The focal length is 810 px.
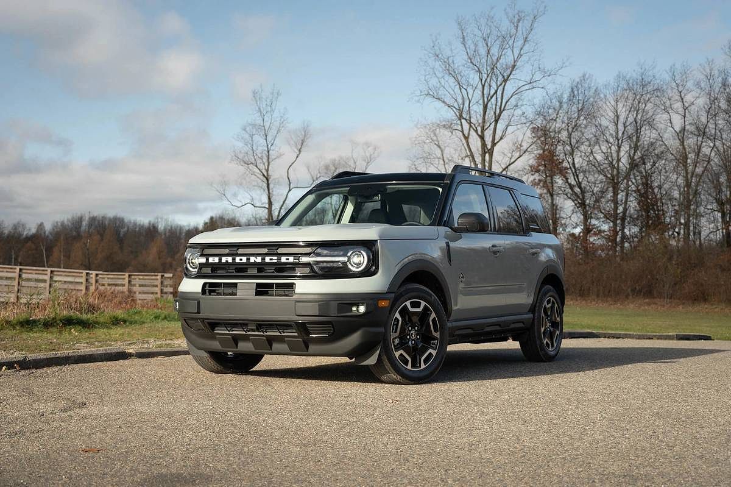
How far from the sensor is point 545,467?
449 cm

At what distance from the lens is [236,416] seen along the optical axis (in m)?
5.95

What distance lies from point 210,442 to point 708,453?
303 centimetres

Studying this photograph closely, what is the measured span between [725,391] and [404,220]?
11.5 ft

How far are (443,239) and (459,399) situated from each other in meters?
1.89

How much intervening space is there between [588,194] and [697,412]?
4649cm

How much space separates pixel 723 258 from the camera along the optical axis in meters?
40.4

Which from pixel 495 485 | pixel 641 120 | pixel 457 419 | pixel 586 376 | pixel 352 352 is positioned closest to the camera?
pixel 495 485

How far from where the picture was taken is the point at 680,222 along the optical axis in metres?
47.6

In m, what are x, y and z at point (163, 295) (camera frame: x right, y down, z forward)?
(-11.08, 2.87, 44.59)

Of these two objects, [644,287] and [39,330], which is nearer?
[39,330]

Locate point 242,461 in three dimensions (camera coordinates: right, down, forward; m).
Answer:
(-0.69, 1.22, 4.56)

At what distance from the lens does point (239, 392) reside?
7.12 m

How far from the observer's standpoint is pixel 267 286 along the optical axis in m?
7.30

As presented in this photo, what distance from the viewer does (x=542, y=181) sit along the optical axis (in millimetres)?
49469

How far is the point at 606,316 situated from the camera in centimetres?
2994

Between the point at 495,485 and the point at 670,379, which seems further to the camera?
the point at 670,379

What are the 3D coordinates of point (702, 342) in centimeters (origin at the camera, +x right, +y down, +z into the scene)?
(677, 200, 1634)

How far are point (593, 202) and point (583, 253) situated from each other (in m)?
5.31

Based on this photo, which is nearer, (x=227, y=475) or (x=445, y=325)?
(x=227, y=475)

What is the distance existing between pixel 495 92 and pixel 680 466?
41726 millimetres

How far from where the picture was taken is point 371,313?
714 cm

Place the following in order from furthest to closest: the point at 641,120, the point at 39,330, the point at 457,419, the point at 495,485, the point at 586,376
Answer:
the point at 641,120 > the point at 39,330 > the point at 586,376 > the point at 457,419 > the point at 495,485
